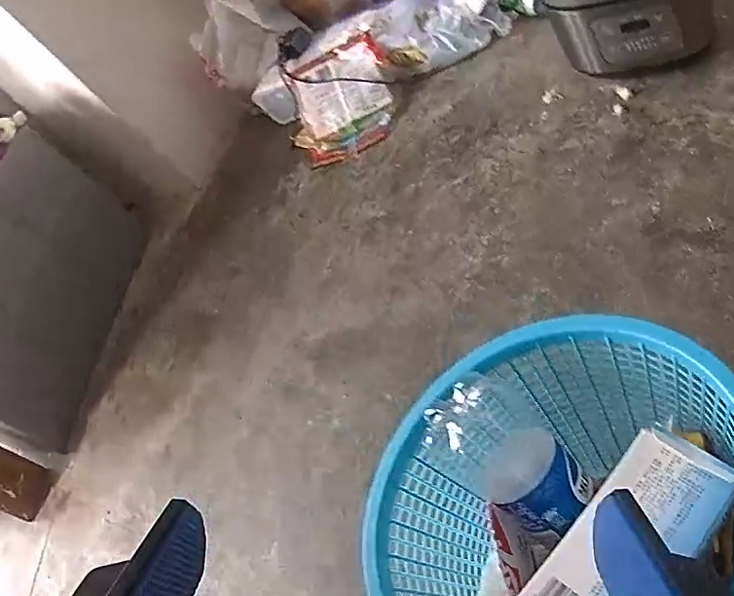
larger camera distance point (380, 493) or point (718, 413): Point (380, 493)
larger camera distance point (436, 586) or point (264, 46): Point (264, 46)
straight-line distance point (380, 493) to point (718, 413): 21cm
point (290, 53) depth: 119cm
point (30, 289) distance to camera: 105cm
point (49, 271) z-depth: 109cm
